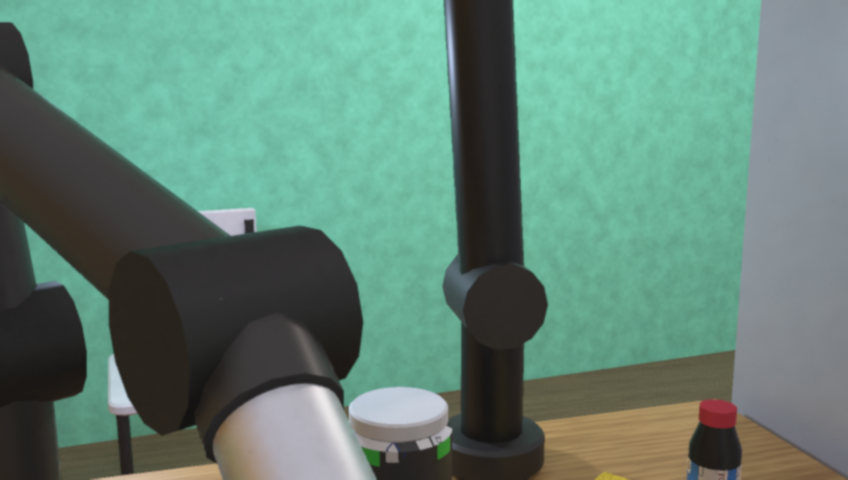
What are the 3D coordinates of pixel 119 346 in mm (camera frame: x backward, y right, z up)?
(-452, -164, -57)

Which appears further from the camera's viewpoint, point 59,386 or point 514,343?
point 514,343

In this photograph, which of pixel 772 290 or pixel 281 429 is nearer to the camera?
pixel 281 429

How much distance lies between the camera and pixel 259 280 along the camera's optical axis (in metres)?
0.42

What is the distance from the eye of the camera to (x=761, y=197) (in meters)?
0.97

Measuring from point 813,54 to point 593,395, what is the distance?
2525 mm

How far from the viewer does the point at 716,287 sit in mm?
3670

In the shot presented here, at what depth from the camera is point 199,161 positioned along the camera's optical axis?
2.81 metres

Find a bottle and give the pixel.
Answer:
[715, 443]

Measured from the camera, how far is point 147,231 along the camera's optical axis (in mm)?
462

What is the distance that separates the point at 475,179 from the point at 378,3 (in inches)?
90.12

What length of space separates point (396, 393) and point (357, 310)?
252 mm

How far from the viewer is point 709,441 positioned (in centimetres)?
69.4

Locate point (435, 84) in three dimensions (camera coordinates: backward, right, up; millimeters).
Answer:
(-3048, 42, 564)

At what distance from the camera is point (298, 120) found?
114.19 inches

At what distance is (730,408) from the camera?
2.291 ft

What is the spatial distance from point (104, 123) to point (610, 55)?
187.6 centimetres

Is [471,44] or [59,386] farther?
[471,44]
